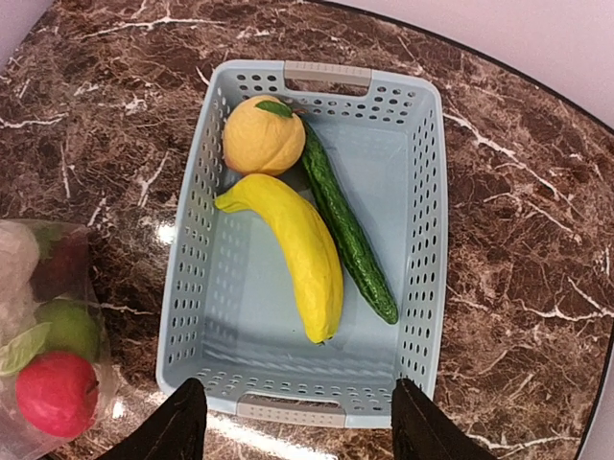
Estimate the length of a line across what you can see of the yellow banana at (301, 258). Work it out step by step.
Physical span ~ 14.4 cm
Edge pixels: (244, 177), (340, 314)
Span in pixels = sqrt((340 - 244)**2 + (314 - 177)**2) = 167 px
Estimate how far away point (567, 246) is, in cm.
31.7
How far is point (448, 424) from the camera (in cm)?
6.5
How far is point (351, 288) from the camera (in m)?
0.31
